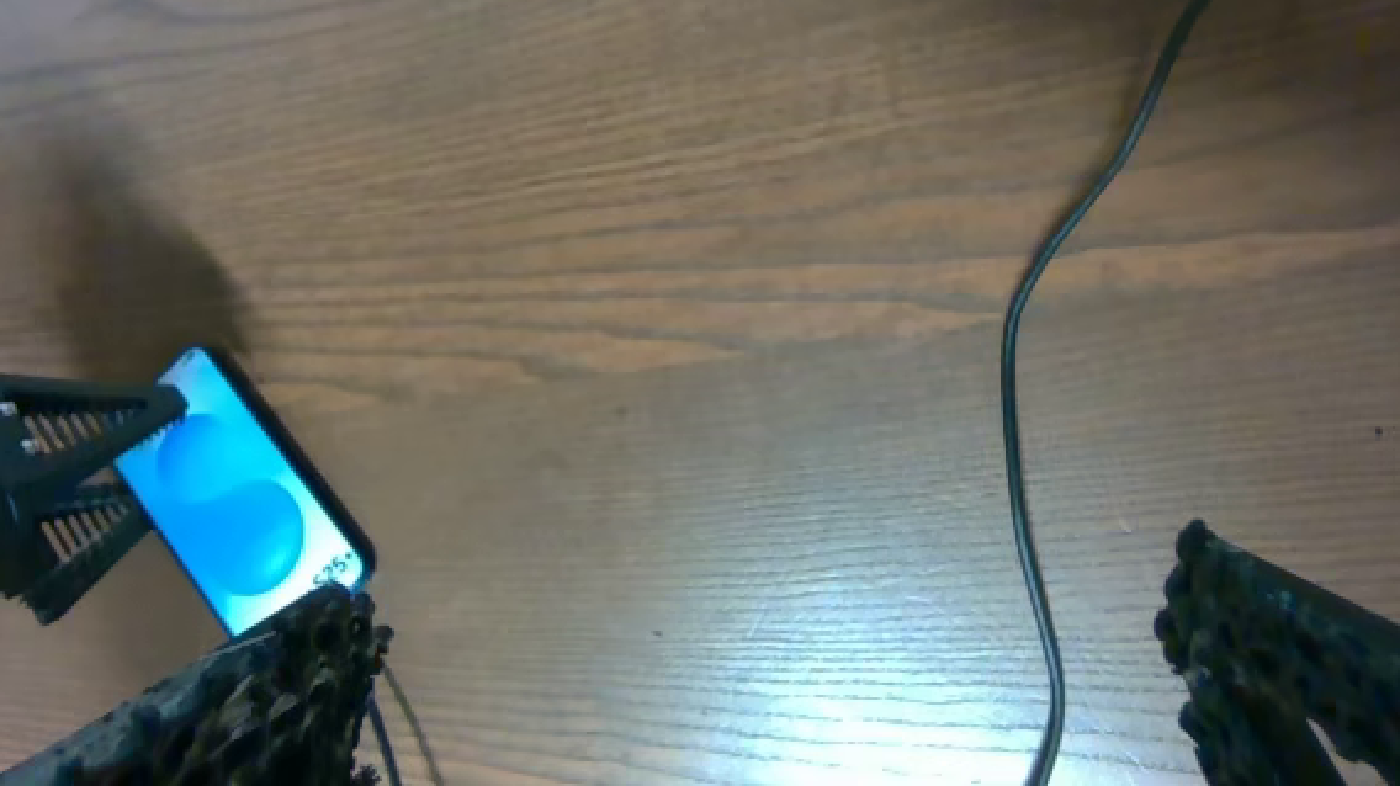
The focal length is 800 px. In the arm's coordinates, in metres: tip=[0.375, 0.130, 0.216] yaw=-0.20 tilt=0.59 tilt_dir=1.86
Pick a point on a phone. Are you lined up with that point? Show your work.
Phone: at (255, 523)
Where the gripper would land: (914, 478)
Offset right in the image ≈ -0.317 m
Offset up in the image ≈ -0.032 m
Image right, in the arm's axes = (cos(yaw), sin(yaw)) = (cos(-0.20), sin(-0.20)) = (0.980, -0.199)
Image up, in the arm's axes = (-sin(yaw), cos(yaw)) = (0.199, 0.980)
Move = offset right * image right + offset up * image up = -0.317 * (0.980, -0.199) + (-0.032) * (0.199, 0.980) = (-0.317, 0.032) m
Goal = tip + move = (0.375, 0.130) + (-0.317, 0.032) = (0.058, 0.162) m
Distance to move = sqrt((-0.317)^2 + 0.032^2) = 0.319 m
Lined up (within 0.02 m)? 0.319 >= 0.02, so no
